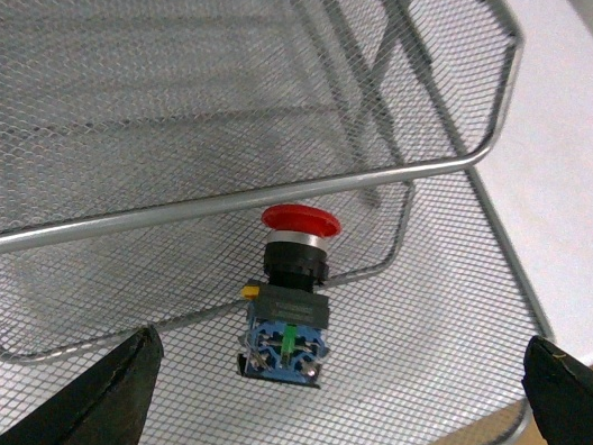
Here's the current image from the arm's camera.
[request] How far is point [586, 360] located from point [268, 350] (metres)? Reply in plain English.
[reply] Straight-line distance, point [586, 360] to point [268, 350]: 0.263 m.
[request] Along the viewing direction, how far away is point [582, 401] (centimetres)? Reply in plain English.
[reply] Point [582, 401] lies at roughly 8.1 cm from the camera.
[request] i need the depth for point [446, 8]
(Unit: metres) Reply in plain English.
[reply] From where the picture was taken, point [446, 8] is about 0.212 m away.
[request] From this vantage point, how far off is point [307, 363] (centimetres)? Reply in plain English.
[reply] Point [307, 363] appears at a camera distance of 17.4 cm.
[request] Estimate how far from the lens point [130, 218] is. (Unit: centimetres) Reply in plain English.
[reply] The estimated depth of point [130, 218] from the camera is 14.9 cm.
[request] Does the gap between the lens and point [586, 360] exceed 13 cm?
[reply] Yes
